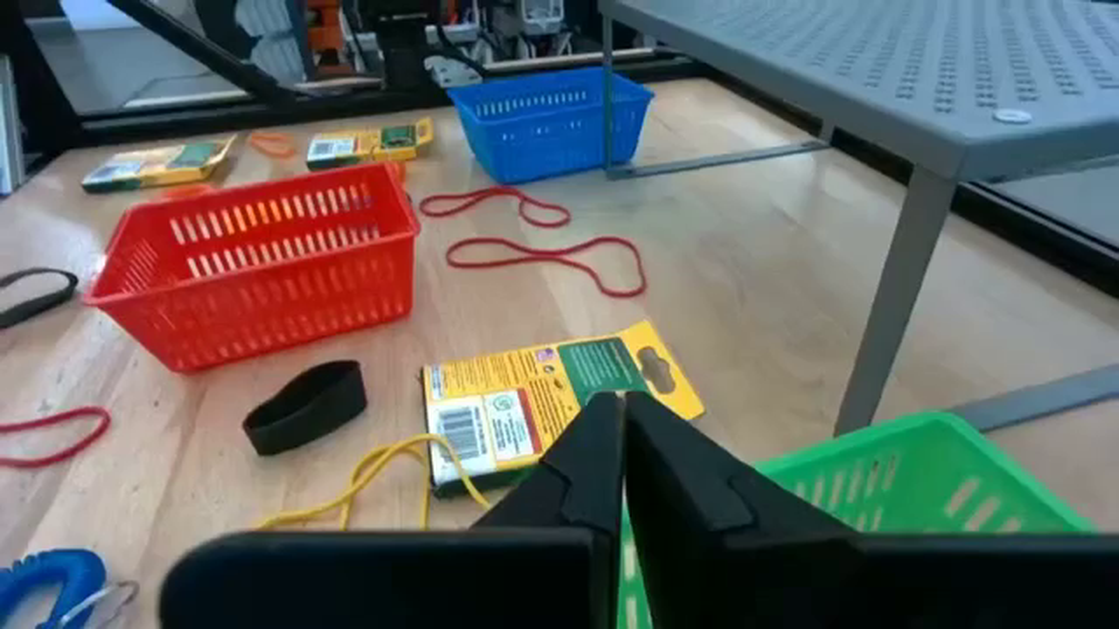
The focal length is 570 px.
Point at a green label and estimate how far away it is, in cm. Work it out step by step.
Position in the image: (600, 366)
Edge pixels: (569, 376), (632, 361)
Apparent span = √((632 − 569)² + (376 − 361)²) = 65 px
True span ≈ 3.2 cm
Distance from the camera = focal length × true span / apparent span = 570 × 3.2 / 65 = 28.1 cm
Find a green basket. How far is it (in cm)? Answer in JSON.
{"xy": [906, 477], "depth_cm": 18.0}
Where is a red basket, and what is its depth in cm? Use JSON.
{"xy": [263, 268], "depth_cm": 27.0}
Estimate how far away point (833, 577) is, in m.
0.037
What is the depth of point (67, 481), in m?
0.237
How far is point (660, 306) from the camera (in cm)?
32.5
